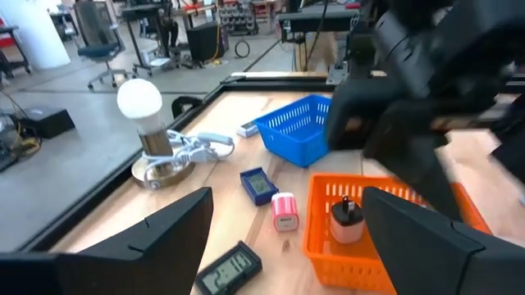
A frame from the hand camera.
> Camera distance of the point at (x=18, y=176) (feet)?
7.2 feet from the camera.
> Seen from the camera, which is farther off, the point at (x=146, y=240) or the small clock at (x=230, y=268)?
The small clock at (x=230, y=268) sits farther back.
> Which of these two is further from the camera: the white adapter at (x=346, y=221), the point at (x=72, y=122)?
Looks like the point at (x=72, y=122).
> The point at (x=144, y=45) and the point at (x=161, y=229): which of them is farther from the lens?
The farther one is the point at (x=144, y=45).
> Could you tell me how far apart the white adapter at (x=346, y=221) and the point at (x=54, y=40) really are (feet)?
Roughly 20.7 feet.
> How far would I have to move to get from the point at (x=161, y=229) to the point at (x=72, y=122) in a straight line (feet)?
The distance is about 11.8 feet.
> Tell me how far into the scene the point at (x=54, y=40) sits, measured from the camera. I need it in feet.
It's about 15.7 feet away.
